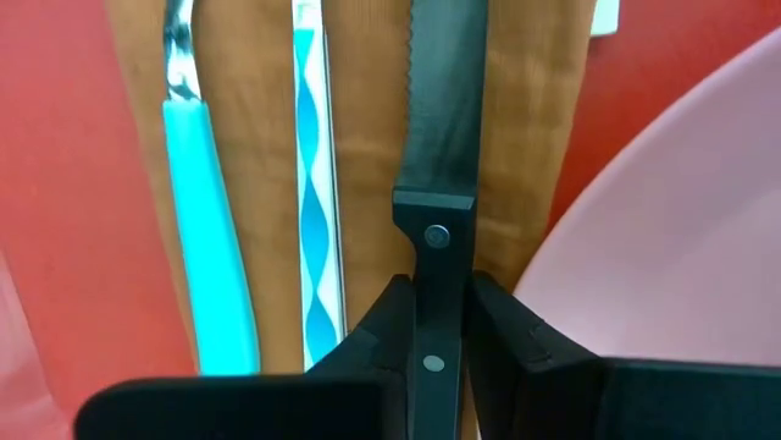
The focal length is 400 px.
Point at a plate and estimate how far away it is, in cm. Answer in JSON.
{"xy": [660, 245], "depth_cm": 9.6}
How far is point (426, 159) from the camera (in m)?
0.093
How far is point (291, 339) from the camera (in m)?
0.135
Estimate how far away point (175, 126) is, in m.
0.104
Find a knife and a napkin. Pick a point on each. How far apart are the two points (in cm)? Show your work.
Knife: pixel (441, 135), depth ≈ 9.2 cm
Napkin: pixel (365, 122), depth ≈ 10.0 cm
Difference across the image ≈ 1.9 cm
Depth difference = 10.0 − 9.2 = 0.8 cm
Total distance = √(difference across the image² + depth difference²) = √(1.9² + 0.8²) = 2.1 cm
